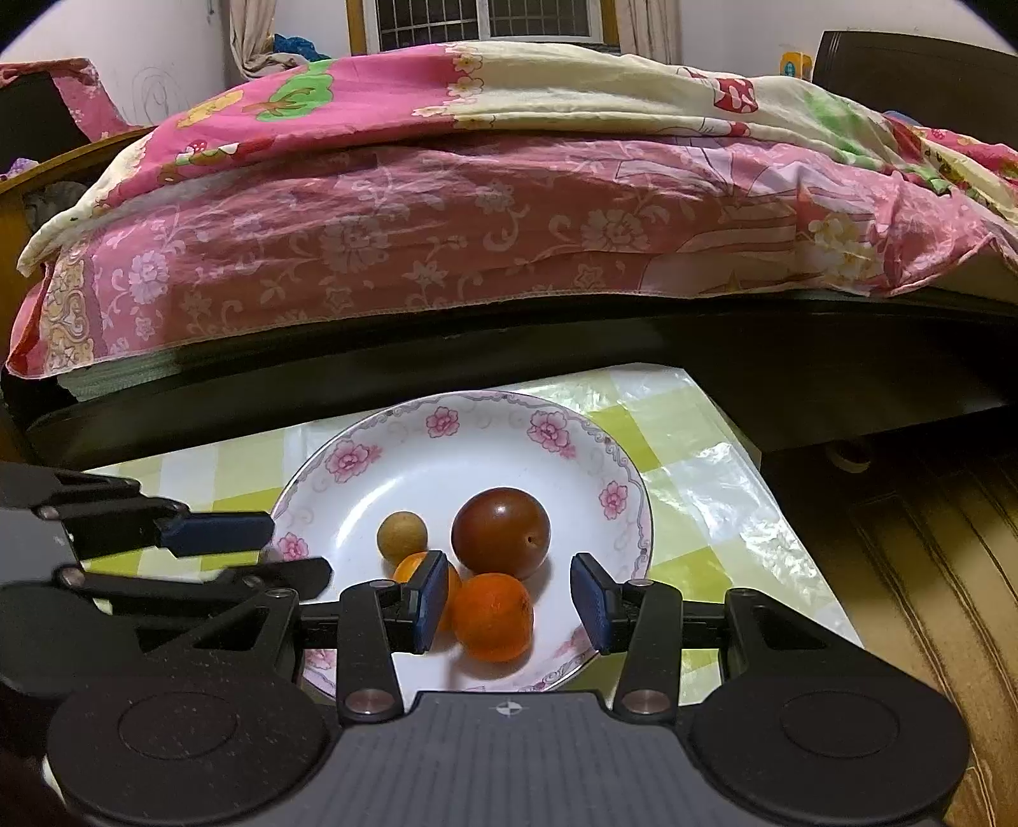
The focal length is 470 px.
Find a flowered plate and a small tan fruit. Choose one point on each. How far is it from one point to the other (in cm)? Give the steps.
Flowered plate: at (357, 458), depth ≈ 25.9 cm
Small tan fruit: at (402, 536), depth ≈ 20.8 cm
Gap across the image ≈ 5.2 cm
Depth gap = 25.9 - 20.8 = 5.1 cm
Straight-line distance = sqrt(gap across the image^2 + depth gap^2) = sqrt(5.2^2 + 5.1^2) = 7.3 cm
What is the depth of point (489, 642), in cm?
16.8
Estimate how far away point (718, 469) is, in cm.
24.8
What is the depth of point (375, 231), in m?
0.260
